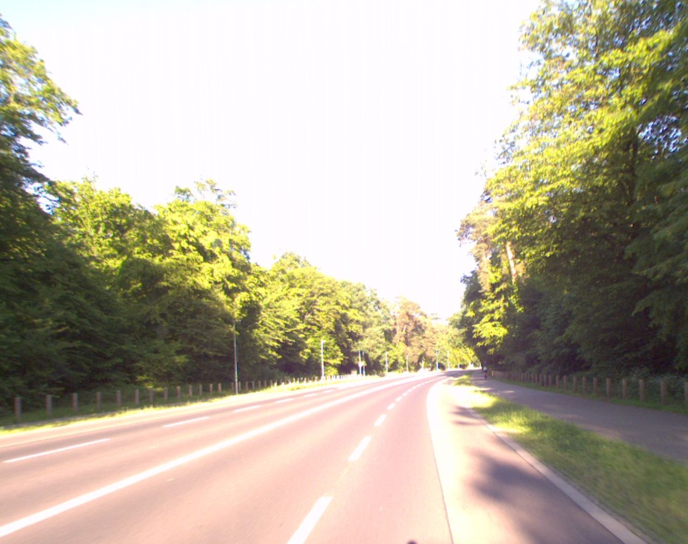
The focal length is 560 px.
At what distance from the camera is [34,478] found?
847cm

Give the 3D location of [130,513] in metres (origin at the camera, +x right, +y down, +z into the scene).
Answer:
(-2.32, 2.63, 6.14)

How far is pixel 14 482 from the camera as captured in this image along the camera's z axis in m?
8.31

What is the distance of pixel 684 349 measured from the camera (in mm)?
17459

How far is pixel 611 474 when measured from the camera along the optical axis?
6.80 m

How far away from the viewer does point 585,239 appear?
70.7ft

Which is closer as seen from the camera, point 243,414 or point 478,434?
point 478,434

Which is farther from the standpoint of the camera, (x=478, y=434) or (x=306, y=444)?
(x=478, y=434)

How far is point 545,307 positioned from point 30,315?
31.5 metres

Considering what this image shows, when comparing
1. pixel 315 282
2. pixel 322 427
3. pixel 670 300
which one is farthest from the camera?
pixel 315 282

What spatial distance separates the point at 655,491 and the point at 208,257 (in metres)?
39.5

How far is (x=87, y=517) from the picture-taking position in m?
6.03

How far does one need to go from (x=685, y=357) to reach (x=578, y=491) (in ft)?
45.5

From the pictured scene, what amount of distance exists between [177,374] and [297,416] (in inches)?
808

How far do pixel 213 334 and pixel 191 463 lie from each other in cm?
3028

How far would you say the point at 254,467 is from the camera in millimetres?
8786

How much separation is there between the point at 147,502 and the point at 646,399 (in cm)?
1715

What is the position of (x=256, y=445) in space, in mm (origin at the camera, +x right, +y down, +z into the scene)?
(-1783, 3557, 11504)

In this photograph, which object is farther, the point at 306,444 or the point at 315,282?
the point at 315,282

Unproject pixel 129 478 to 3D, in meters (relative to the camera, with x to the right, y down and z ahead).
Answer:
(-3.09, 3.00, 8.23)

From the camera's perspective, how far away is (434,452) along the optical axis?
31.9ft

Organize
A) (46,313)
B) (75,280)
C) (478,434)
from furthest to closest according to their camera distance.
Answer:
(75,280)
(46,313)
(478,434)

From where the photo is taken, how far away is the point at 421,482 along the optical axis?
7.05 m
